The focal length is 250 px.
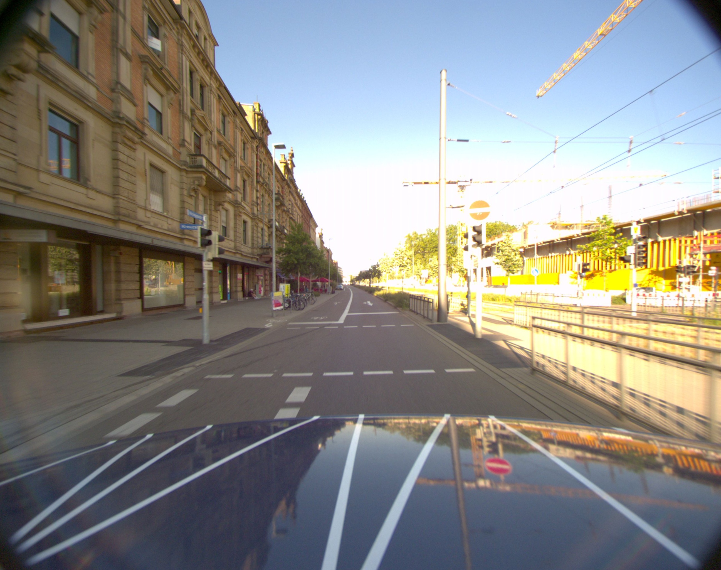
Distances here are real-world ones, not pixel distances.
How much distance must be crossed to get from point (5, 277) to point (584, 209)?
46.7 metres

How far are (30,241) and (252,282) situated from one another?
61.9 ft

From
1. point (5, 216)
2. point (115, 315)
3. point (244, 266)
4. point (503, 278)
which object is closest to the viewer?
point (5, 216)

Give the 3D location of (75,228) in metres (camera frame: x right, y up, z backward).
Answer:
(-8.20, 1.68, -7.24)

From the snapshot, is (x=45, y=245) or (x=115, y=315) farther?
(x=115, y=315)

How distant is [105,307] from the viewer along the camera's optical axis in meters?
10.4

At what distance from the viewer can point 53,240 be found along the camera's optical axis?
23.0 feet

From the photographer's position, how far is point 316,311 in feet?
54.7

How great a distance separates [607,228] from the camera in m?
23.4

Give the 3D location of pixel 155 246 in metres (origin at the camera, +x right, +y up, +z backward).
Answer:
(-8.36, 1.68, -10.25)

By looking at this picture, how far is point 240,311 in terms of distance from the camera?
15270mm

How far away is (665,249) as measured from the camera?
931 inches

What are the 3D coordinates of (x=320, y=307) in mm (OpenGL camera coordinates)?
(-3203, -1501, -19555)

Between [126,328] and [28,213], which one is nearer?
[28,213]

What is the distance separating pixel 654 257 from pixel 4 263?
42.3m

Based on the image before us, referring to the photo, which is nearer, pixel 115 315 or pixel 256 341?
pixel 256 341

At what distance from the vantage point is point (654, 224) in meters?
24.5

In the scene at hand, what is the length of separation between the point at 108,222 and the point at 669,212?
39.5 meters

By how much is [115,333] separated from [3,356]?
2.67 meters

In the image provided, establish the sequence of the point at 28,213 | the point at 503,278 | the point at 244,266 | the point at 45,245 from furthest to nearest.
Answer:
the point at 503,278, the point at 244,266, the point at 45,245, the point at 28,213

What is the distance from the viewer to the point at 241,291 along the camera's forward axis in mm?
22712

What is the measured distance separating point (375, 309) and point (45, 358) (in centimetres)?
1228

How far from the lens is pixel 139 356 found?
6.09 m
